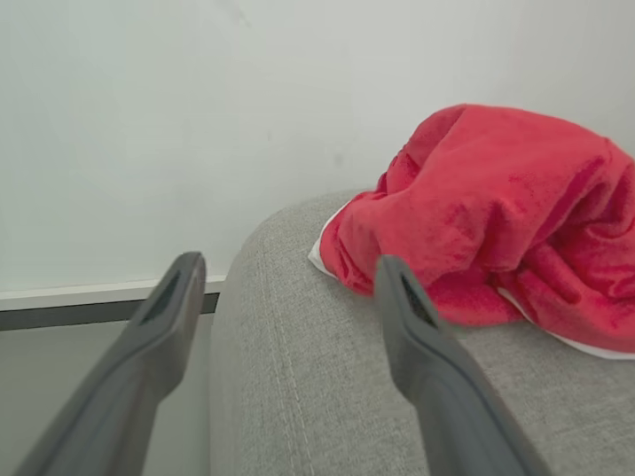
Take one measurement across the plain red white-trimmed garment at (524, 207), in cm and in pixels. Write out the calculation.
True size ~ 8.8 cm
Edges: (498, 323), (546, 115)
Size in pixels = sqrt((546 - 498)**2 + (323 - 115)**2) = 213 px
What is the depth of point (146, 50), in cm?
45.9
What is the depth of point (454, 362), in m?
0.077
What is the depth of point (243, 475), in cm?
19.7
